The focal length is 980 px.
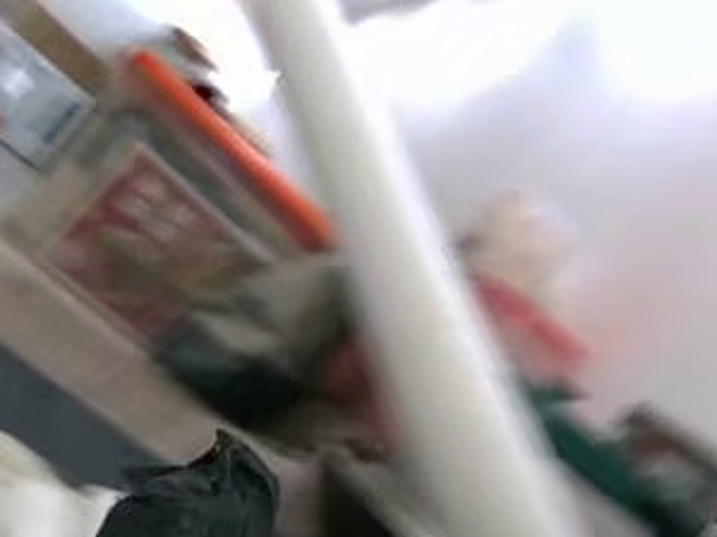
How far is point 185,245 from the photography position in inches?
48.57

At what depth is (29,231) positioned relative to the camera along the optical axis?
1.220 m

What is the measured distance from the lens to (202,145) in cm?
122.9

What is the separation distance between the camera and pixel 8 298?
116.7 cm

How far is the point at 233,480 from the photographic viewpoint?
0.309ft

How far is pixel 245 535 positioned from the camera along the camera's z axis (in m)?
0.091

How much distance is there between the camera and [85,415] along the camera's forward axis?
83.5cm
